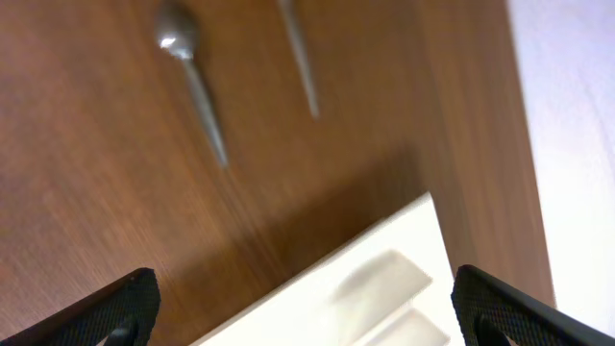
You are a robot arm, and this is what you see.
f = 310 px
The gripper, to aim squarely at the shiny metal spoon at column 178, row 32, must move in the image up.
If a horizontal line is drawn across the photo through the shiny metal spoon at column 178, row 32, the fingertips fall below it.
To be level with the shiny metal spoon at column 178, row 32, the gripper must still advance 19.0 cm.
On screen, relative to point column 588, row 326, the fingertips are higher.
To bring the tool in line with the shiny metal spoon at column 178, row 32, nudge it left.
